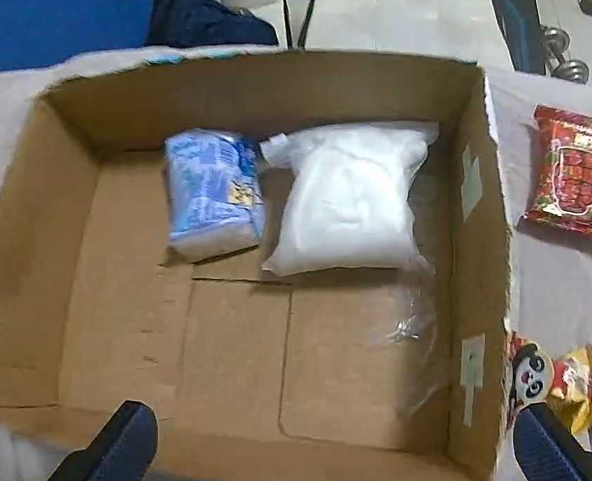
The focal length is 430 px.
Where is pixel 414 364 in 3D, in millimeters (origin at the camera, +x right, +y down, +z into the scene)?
(79, 82, 272)

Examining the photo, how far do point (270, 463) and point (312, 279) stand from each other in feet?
0.429

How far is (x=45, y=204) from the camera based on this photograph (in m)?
0.303

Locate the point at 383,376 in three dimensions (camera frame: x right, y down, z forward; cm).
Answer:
(5.7, 9.0, 27.2)

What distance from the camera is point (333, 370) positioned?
27.8 cm

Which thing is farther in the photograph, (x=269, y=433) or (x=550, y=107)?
(x=550, y=107)

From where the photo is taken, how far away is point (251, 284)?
305mm

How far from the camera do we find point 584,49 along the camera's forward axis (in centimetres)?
116.8

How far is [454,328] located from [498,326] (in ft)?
0.282

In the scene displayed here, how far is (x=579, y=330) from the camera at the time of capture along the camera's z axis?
0.266 m

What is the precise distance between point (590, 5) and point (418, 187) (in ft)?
5.423

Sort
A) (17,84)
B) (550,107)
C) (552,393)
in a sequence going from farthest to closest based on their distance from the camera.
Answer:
(17,84) → (550,107) → (552,393)

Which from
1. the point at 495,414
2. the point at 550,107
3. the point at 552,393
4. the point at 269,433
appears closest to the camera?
the point at 495,414

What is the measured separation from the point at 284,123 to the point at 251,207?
0.066m

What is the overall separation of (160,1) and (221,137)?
2.082 feet

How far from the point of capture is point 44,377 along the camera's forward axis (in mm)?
288

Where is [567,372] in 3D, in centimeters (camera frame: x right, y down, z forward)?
(17.6, 8.3, 23.1)

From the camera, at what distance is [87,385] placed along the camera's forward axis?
0.969ft

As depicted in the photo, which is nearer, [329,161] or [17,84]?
[329,161]

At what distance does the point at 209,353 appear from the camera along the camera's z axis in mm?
292

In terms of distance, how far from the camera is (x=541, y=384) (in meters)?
0.234

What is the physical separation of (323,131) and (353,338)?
5.51 inches
